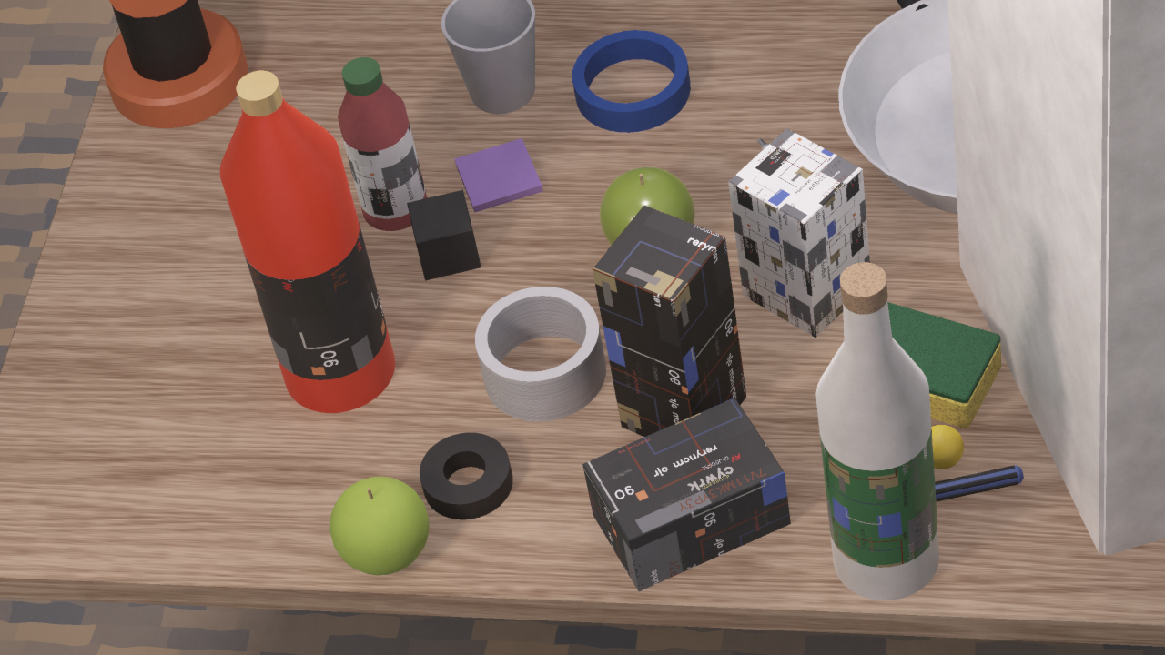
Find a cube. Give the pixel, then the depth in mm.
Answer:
[443,235], 2340 mm

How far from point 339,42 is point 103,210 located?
260 millimetres

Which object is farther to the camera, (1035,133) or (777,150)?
(777,150)

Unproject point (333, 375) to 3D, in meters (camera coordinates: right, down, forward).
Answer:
(-0.189, 0.036, 2.261)

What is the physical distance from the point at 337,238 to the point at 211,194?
32.9cm

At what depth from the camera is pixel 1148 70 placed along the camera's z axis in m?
1.765

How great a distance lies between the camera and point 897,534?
81.03 inches

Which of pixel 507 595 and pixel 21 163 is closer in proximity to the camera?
pixel 507 595

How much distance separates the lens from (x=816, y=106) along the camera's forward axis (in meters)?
2.446

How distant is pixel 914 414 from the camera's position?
6.492 feet

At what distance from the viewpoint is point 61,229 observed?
2463 mm

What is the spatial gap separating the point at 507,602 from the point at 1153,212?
0.580m

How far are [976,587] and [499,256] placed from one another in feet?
1.638

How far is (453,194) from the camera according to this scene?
7.770 feet

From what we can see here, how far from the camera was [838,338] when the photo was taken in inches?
89.77

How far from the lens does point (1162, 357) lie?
6.459 ft

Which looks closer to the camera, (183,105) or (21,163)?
(183,105)

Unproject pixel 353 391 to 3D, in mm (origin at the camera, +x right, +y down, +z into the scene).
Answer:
(-175, 49, 2281)
